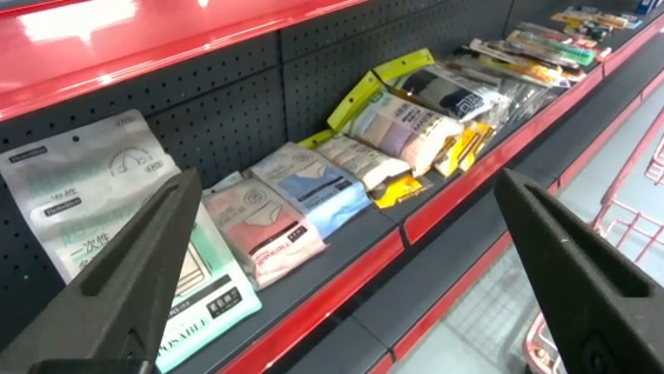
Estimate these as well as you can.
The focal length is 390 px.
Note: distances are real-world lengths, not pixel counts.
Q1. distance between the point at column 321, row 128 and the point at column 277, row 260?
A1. 39.0 cm

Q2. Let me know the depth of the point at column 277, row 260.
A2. 54.2 cm

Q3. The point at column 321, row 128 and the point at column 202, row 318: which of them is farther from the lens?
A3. the point at column 321, row 128

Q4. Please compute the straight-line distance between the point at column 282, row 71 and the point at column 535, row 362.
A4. 82.7 cm

